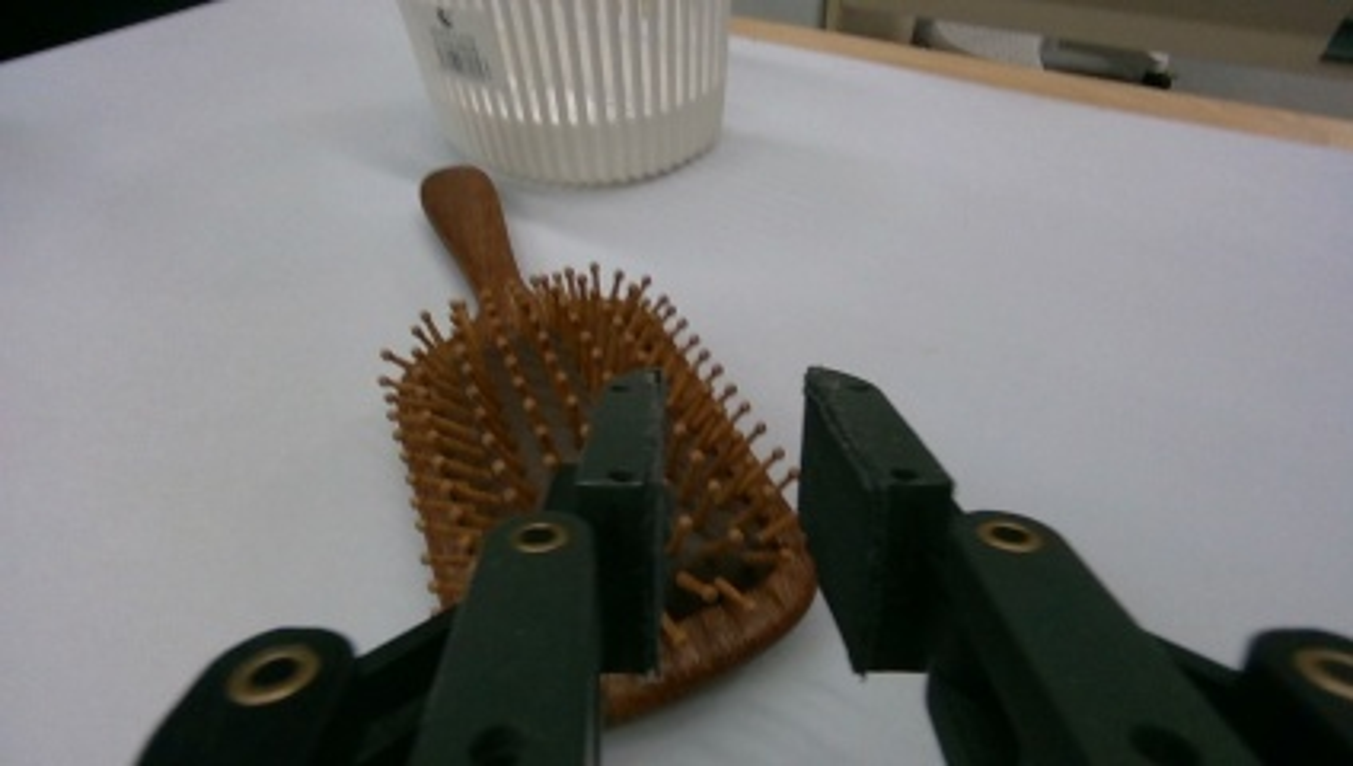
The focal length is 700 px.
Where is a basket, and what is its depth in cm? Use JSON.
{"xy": [575, 81], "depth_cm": 27.0}
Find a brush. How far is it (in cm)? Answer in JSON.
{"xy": [512, 397], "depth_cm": 19.5}
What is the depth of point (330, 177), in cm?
32.5
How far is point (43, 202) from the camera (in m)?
0.317
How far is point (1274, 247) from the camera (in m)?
0.259
